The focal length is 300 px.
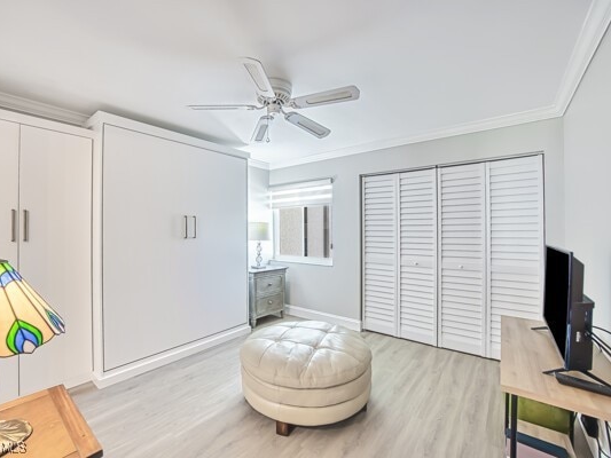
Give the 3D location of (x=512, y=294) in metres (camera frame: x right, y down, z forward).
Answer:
(2.00, 0.64, 2.95)

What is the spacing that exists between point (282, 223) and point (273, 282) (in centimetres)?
97

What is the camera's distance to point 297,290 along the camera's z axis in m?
4.47

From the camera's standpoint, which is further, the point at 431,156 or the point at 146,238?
the point at 431,156

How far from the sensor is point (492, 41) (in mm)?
1753

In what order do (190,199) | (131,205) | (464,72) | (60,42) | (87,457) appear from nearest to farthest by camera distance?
(87,457) → (60,42) → (464,72) → (131,205) → (190,199)

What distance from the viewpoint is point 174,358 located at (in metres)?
2.95

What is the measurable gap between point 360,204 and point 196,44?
2.66 meters

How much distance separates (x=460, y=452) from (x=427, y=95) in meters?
2.48

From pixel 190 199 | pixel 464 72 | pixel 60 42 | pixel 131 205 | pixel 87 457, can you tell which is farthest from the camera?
pixel 190 199

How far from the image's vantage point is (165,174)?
2879mm

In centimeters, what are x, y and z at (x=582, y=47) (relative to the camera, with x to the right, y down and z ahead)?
(159, -104, 177)

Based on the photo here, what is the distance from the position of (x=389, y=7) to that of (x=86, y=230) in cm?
274

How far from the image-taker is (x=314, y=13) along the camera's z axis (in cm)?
149

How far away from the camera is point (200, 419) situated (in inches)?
81.7

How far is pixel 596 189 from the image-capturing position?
5.85 ft

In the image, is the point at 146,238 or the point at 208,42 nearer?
the point at 208,42

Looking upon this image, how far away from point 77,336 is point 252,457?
181cm

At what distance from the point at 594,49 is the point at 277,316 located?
13.4ft

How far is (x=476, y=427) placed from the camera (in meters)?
2.04

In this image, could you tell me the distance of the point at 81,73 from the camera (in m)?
1.98

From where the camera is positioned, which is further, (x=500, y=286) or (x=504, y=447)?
(x=500, y=286)

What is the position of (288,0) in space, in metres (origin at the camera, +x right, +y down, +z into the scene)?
(-0.08, -1.08, 1.41)
